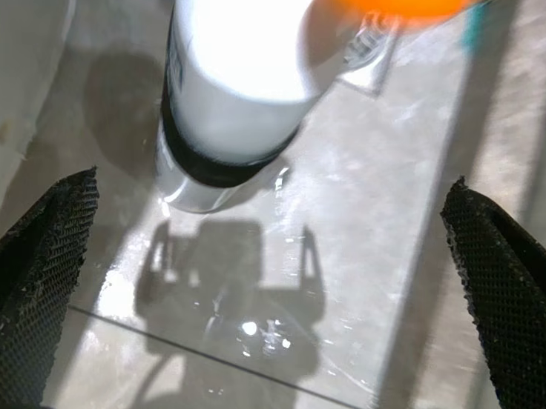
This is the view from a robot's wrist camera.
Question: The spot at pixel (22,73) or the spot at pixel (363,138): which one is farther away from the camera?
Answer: The spot at pixel (363,138) is farther.

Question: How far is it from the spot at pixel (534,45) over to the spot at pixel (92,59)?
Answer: About 344 mm.

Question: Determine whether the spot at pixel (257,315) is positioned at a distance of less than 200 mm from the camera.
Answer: no

